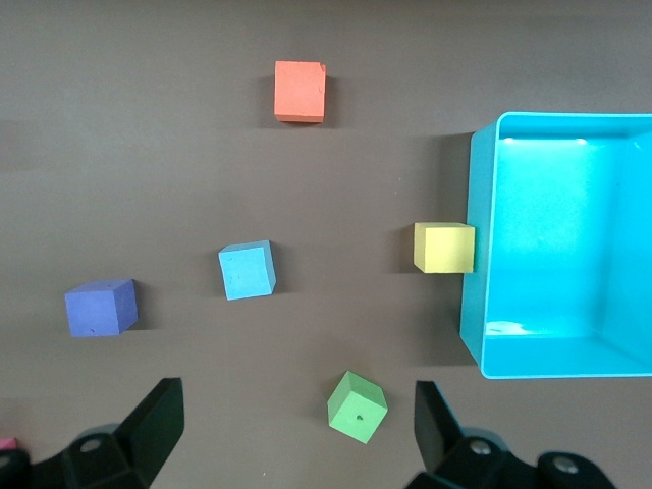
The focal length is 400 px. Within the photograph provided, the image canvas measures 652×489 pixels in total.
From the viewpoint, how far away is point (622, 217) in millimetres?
544

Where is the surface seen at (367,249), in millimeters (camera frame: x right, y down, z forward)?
(54, 4, 557)

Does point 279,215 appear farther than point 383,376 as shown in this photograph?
No

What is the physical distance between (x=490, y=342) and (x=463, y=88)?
1.176 ft

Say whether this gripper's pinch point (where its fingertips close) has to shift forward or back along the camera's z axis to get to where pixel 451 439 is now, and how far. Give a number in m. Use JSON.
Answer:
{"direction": "back", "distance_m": 0.051}

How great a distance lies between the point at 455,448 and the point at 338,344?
1.584 feet

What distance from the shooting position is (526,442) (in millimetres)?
616

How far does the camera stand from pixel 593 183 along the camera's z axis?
548 mm

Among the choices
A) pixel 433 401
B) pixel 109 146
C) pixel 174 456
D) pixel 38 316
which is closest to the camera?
pixel 433 401

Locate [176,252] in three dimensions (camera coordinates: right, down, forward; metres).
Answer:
(-0.212, 0.008, 0.549)

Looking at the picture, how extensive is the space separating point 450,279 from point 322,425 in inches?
11.58

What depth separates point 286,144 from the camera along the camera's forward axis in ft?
1.736

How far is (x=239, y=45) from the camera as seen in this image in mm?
506

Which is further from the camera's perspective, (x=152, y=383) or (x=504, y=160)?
(x=152, y=383)

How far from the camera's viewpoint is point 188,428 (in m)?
0.594

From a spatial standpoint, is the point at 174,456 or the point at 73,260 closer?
the point at 73,260

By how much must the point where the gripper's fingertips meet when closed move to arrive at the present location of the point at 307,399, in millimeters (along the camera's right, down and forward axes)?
(-21, 172, 429)

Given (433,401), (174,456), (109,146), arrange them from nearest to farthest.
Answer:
(433,401) → (109,146) → (174,456)

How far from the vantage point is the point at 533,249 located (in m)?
0.561

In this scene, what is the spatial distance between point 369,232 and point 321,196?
8.4 cm

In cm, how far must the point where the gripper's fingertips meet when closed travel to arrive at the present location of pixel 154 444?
6.0

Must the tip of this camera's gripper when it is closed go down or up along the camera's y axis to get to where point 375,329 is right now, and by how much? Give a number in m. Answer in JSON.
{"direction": "down", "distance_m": 0.062}

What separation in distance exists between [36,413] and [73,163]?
0.376 meters

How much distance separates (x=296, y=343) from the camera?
1.894 feet

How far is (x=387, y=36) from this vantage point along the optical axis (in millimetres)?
510

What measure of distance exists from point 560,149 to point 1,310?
0.817 metres

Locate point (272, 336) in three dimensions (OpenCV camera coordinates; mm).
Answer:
(-82, 132, 574)
